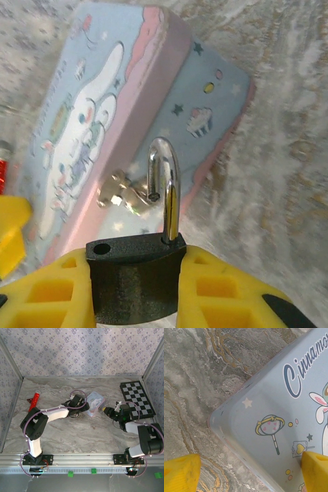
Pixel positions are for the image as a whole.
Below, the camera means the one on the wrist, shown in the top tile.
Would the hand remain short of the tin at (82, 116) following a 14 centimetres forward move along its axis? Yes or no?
no
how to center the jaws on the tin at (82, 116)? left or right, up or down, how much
left by 3.0 centimetres, up by 3.0 centimetres
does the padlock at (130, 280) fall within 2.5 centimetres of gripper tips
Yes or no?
yes
